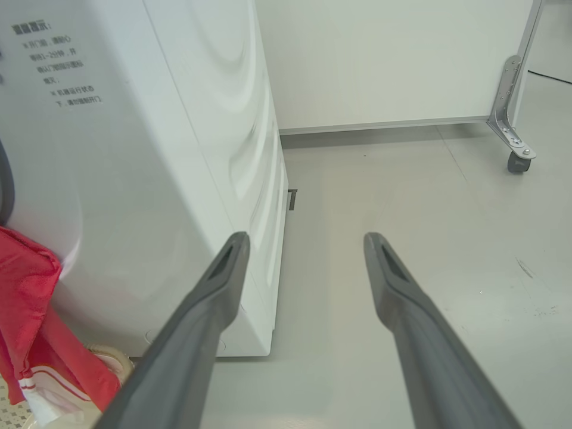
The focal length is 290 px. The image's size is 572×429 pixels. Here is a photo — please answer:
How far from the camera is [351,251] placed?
64.6 cm

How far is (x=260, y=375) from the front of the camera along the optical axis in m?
0.47

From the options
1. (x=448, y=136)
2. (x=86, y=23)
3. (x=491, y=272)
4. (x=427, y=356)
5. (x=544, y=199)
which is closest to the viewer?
(x=427, y=356)

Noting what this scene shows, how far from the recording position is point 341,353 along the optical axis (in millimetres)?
477

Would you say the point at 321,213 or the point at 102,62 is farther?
the point at 321,213

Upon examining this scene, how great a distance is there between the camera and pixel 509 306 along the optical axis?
0.50m

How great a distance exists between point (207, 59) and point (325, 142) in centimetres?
75.3

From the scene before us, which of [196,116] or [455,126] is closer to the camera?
[196,116]

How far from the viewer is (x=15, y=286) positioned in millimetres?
301

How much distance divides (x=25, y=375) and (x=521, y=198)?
0.98 m

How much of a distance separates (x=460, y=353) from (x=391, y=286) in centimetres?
2.7

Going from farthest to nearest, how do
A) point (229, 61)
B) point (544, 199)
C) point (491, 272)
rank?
point (544, 199) > point (491, 272) > point (229, 61)

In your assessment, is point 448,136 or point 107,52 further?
point 448,136

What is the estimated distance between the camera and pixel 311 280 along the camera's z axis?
598mm

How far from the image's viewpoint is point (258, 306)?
0.42m

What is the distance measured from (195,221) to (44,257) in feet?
0.66

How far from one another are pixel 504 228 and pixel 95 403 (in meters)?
0.81

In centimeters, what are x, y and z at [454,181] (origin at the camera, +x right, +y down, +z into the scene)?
(44.6, -9.0, 77.4)

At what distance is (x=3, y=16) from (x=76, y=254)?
207 millimetres

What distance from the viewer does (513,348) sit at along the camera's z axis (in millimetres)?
445

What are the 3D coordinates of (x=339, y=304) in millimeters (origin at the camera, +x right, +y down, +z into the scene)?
(100, 171, 551)

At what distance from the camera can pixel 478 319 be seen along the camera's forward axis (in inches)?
19.36

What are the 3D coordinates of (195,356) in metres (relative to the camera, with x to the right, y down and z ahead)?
(-0.021, 0.033, 0.066)
